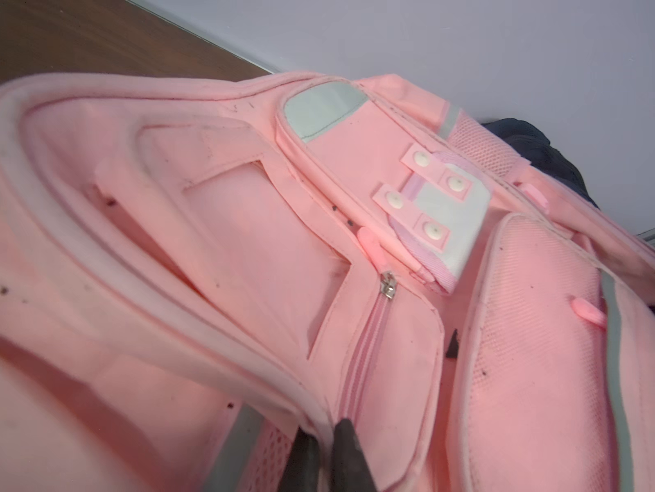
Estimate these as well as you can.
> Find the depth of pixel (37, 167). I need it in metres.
0.071
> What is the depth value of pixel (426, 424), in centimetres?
13.4
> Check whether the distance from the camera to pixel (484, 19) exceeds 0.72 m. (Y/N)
N
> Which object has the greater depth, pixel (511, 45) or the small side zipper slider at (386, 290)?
pixel (511, 45)
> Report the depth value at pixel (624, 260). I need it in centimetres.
26.2
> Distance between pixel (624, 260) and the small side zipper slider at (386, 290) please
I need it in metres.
0.260
